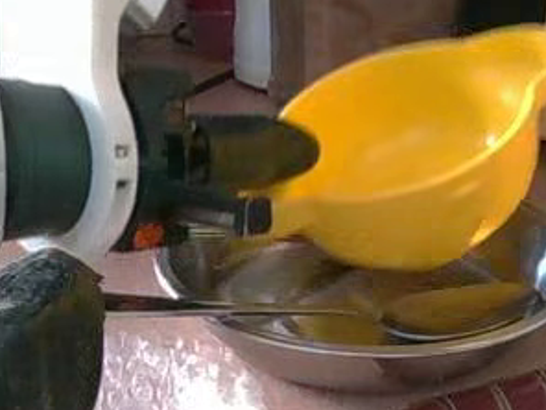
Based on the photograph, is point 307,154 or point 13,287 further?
point 307,154

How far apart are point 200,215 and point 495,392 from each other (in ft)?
0.383

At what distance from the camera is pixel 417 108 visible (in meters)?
0.330

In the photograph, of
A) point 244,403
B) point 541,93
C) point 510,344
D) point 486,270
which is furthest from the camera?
point 486,270

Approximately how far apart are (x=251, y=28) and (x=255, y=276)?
1.162 ft

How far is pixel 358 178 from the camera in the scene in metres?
0.321

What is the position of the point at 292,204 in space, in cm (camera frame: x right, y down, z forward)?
(0.7, 0.0, 26.2)

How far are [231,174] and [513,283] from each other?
0.381 feet

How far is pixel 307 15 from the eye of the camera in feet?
1.539

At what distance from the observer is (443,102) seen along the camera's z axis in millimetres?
327

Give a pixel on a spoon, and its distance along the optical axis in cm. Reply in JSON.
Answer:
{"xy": [332, 311], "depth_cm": 25.5}

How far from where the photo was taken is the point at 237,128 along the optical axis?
26.4 cm

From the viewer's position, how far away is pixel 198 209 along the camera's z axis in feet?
0.780

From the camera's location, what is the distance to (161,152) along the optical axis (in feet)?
0.750

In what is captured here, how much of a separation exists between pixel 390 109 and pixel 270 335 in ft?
0.462

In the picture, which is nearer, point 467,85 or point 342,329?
point 342,329

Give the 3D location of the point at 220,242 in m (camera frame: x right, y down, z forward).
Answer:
(-0.022, 0.016, 0.307)

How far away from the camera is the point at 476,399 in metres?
0.243
